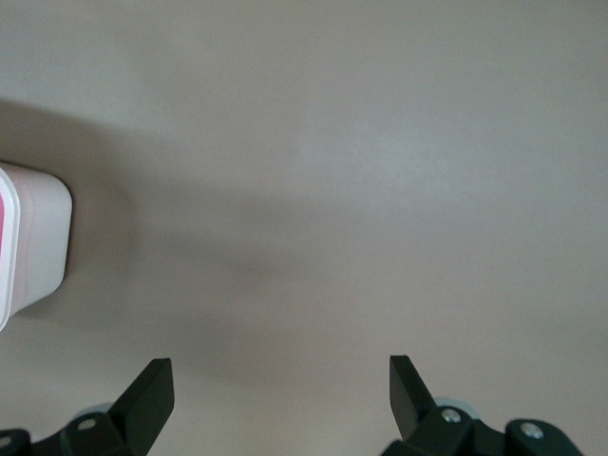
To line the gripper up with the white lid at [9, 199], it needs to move 33 cm to the left.
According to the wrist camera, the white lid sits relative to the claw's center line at 6 cm up.
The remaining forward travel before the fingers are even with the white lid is 27 cm.
